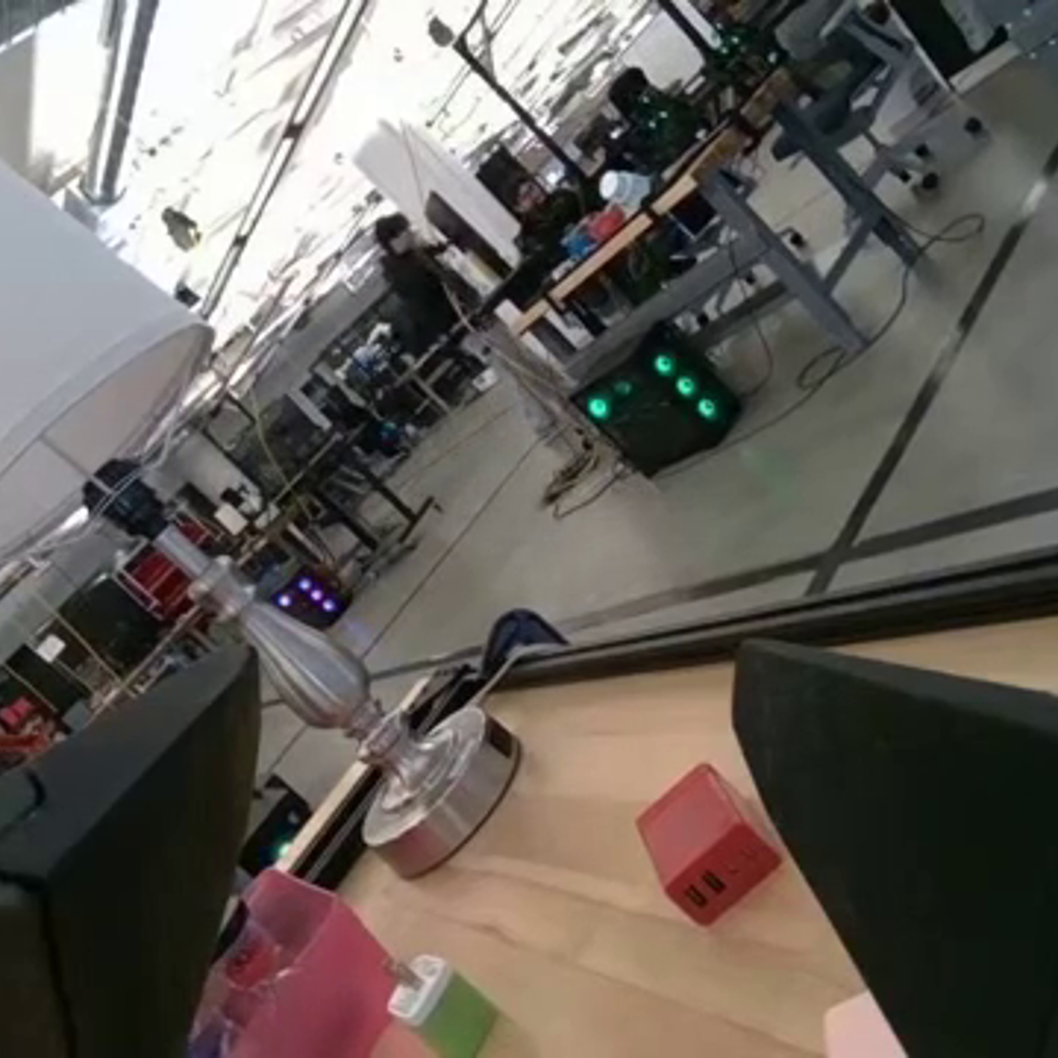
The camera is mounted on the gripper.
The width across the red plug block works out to 4 centimetres.
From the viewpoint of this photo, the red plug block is 39 centimetres away.
